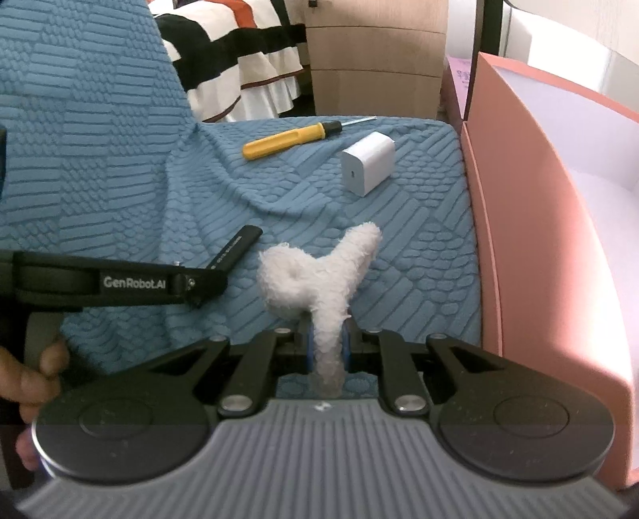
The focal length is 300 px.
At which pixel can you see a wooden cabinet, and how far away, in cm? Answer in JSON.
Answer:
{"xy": [375, 60], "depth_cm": 73.3}

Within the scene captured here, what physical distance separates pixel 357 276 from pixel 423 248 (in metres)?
0.096

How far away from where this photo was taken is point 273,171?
30.1 centimetres

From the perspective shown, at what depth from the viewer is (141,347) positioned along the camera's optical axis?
195 millimetres

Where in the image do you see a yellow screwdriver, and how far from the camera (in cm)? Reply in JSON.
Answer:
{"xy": [291, 139], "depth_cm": 31.3}

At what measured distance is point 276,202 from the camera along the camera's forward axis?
27.3 cm

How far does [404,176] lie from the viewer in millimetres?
274

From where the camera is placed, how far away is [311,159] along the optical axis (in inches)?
11.86

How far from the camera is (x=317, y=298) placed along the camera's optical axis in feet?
0.442

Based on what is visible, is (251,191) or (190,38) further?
(190,38)

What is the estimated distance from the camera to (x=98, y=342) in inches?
7.71

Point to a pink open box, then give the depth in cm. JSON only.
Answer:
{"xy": [538, 223], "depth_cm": 11.9}

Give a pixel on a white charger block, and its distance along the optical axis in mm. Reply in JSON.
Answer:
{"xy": [368, 163], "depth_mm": 235}

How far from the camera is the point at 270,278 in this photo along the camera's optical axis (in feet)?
0.475

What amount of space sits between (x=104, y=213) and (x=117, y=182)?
4.1 centimetres

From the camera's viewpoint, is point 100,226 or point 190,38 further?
point 190,38

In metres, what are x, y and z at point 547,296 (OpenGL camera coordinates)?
(0.098, -0.021, -0.102)

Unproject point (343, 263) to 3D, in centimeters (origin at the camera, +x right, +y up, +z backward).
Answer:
(0.9, -0.7, -14.8)

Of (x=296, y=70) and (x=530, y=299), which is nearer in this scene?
(x=530, y=299)

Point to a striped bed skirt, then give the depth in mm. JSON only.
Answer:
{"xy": [248, 64], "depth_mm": 562}

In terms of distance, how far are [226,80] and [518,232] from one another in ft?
1.832

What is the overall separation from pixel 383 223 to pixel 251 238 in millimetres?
110
